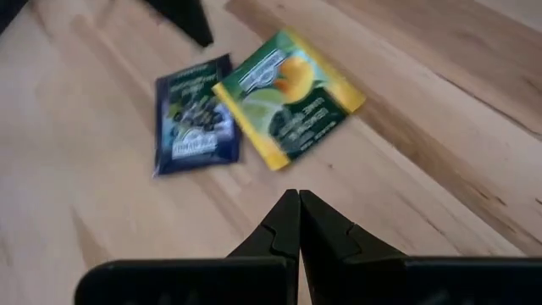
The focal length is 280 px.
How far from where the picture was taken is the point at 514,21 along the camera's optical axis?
0.455ft

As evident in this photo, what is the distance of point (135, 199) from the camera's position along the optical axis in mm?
195

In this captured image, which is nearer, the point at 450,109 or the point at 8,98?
the point at 450,109

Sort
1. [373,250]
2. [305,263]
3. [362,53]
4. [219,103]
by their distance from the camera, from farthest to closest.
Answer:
[219,103] > [362,53] > [305,263] > [373,250]

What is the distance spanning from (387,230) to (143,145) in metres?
0.173

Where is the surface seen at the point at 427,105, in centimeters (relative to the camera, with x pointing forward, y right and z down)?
(14.5, 8.0, -2.5)

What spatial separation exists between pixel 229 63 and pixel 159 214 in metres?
0.114

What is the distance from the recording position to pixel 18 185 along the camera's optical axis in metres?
0.241

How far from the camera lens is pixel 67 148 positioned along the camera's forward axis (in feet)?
0.754

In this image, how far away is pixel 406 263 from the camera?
0.035 meters

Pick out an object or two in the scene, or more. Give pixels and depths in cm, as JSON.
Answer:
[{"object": "yellow-green packet", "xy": [288, 97], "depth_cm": 16.8}, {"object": "blue packet", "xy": [195, 127], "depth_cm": 18.6}]

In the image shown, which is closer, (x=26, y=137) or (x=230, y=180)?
(x=230, y=180)

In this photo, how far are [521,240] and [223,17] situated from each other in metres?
0.217

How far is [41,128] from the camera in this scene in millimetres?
247

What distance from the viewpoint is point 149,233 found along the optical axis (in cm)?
18.6

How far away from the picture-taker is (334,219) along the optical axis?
3.04 inches

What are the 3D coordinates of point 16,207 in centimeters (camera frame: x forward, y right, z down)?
(23.6, -22.4, 4.8)

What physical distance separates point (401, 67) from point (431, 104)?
2.7 centimetres
